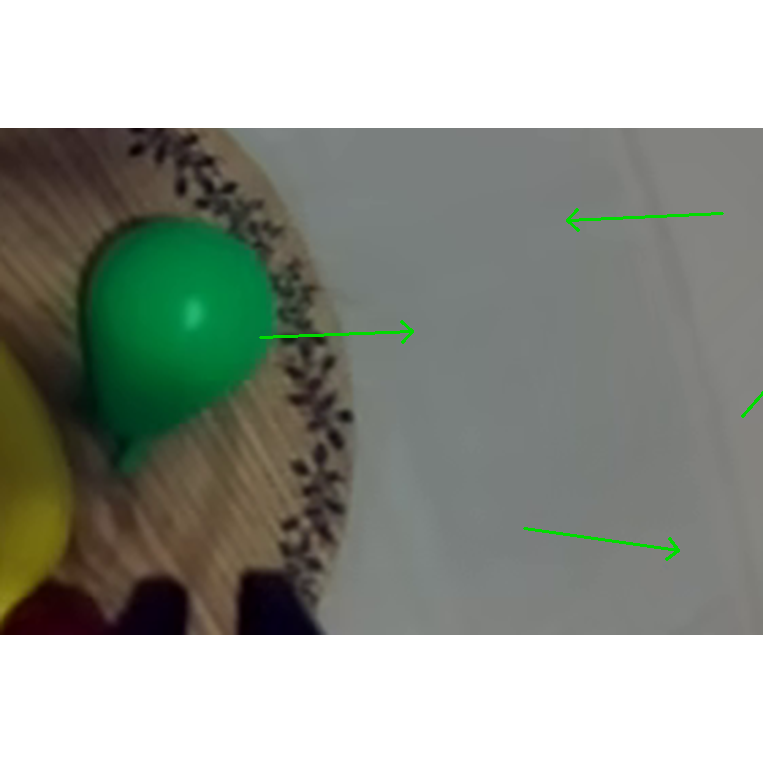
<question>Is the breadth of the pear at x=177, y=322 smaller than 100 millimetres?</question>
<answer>Yes</answer>
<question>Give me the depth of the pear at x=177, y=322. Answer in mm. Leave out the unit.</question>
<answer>342</answer>
